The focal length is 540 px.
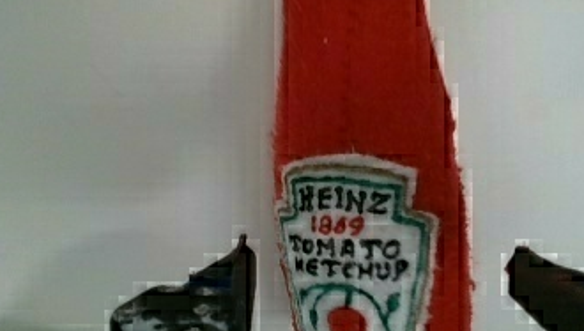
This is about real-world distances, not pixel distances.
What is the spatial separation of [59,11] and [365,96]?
0.118 metres

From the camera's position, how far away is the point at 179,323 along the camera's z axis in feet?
0.355

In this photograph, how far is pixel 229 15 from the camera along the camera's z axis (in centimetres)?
19.7

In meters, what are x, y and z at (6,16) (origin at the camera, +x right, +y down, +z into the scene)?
(-0.104, -0.054, 0.197)

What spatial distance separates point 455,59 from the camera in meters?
0.203

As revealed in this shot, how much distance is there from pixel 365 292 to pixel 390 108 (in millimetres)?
54

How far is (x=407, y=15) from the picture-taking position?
156mm

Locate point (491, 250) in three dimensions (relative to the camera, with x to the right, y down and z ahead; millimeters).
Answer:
(72, 31, 202)

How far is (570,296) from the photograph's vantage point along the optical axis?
0.140 m

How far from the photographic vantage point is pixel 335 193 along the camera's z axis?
0.524 feet

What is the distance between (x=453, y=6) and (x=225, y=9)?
0.272 feet

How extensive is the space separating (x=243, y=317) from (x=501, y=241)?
0.123 meters

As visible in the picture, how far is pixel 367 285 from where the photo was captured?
0.533ft

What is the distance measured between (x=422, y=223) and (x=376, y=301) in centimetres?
2.7

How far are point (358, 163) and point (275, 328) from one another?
0.078m

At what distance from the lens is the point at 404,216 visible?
159 mm

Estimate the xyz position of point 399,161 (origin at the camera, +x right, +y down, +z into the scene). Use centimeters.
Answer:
(3.1, -0.1, 15.7)

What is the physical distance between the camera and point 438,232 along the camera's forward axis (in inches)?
6.31
